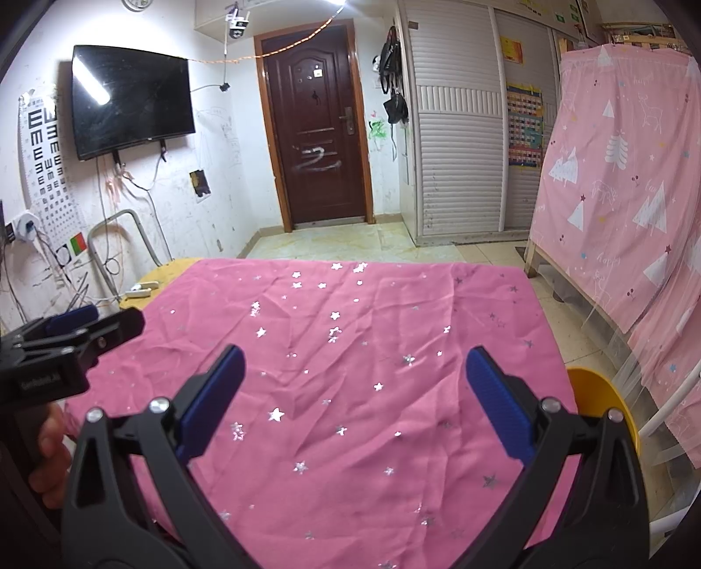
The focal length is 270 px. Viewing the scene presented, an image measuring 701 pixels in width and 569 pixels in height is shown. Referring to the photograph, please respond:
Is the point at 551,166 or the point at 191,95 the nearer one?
the point at 551,166

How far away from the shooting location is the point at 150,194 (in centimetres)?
106.7

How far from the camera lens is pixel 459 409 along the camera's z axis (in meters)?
0.185

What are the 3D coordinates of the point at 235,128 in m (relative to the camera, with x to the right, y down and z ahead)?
(-1.128, -1.388, 2.071)

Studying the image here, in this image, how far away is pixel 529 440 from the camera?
0.179 ft

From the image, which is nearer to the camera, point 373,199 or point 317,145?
point 317,145

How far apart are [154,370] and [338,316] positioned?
235 mm

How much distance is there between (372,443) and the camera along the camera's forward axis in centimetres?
17.0

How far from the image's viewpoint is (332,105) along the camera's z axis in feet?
6.836

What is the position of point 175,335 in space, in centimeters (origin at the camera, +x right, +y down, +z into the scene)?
(-23.8, 7.8, 29.2)

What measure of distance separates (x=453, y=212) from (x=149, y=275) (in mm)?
1998

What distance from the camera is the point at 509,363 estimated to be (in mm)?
215

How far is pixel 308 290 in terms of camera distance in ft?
1.169

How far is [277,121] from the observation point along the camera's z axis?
7.005 ft

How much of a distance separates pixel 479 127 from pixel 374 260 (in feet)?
4.202

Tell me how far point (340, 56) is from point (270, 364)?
2.585 m

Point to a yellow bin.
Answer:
(600,403)

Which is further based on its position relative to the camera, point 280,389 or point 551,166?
point 551,166
